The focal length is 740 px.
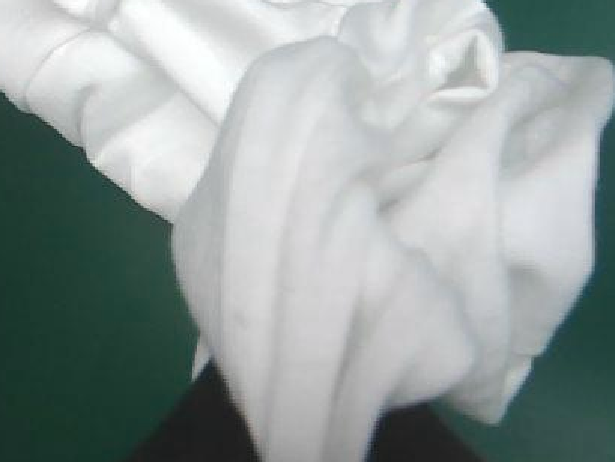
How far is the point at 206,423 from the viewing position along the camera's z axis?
0.086 metres

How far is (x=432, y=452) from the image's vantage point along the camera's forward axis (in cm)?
8.1

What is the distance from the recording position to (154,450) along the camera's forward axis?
3.17 inches

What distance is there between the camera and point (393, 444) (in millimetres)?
82

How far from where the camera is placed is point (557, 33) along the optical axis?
0.242m

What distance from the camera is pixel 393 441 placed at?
3.27 inches
